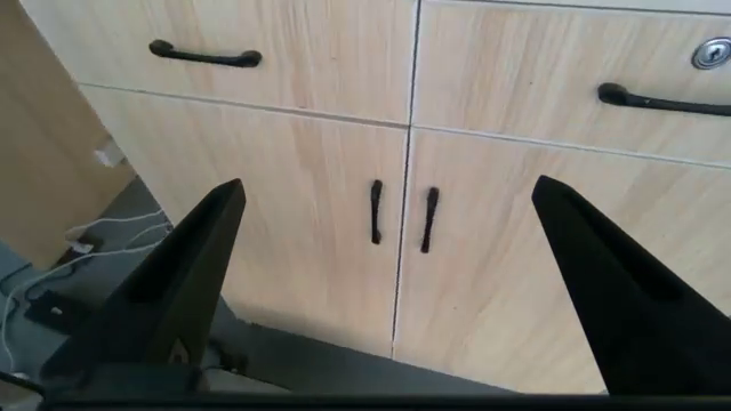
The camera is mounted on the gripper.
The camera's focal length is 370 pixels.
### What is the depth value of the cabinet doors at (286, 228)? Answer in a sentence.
The range from the camera to the cabinet doors at (286, 228) is 26.9 inches.

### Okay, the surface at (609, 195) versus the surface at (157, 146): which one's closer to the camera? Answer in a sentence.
When the surface at (609, 195) and the surface at (157, 146) are compared by distance to the camera, the closer is the surface at (609, 195).

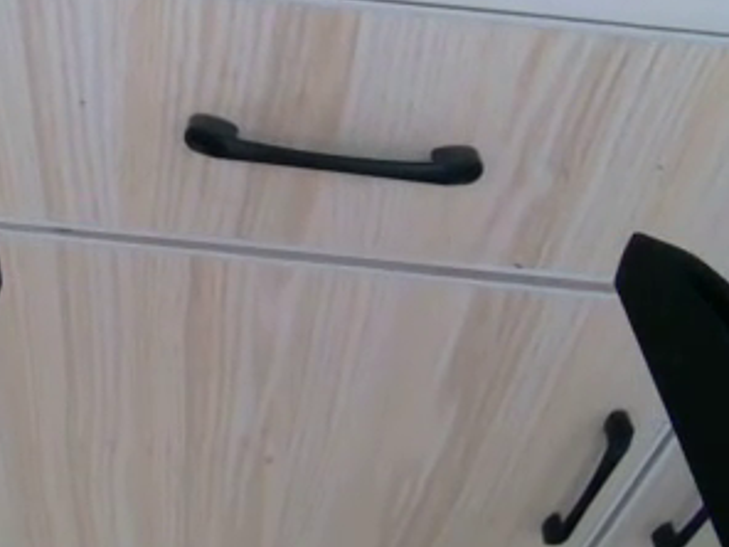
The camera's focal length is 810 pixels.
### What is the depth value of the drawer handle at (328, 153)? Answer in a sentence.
The range from the camera to the drawer handle at (328, 153) is 13.8 inches.

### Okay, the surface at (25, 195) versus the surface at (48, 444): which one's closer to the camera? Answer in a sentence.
When the surface at (25, 195) and the surface at (48, 444) are compared by distance to the camera, the closer is the surface at (25, 195).

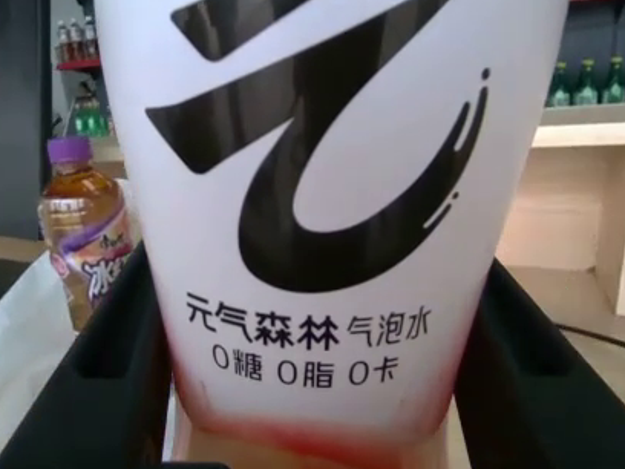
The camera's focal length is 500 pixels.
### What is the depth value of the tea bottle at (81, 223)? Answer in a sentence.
The range from the camera to the tea bottle at (81, 223) is 13.6 inches.

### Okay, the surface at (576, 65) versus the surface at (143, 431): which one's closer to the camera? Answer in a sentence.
When the surface at (576, 65) and the surface at (143, 431) are compared by distance to the camera, the closer is the surface at (143, 431).

